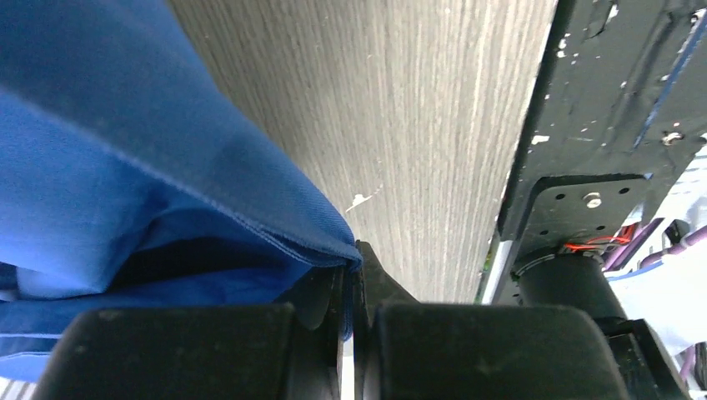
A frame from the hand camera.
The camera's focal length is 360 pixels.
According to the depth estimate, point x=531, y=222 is 0.267 m from the camera.
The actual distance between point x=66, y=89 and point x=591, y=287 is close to 0.301 m.
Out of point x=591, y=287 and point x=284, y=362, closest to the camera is point x=284, y=362.
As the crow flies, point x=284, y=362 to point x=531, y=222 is 0.270 m.
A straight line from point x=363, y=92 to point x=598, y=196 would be 0.181 m long.
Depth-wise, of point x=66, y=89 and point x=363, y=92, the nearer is point x=66, y=89.
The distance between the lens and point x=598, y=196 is 0.245 m.
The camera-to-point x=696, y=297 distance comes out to 0.347 m.
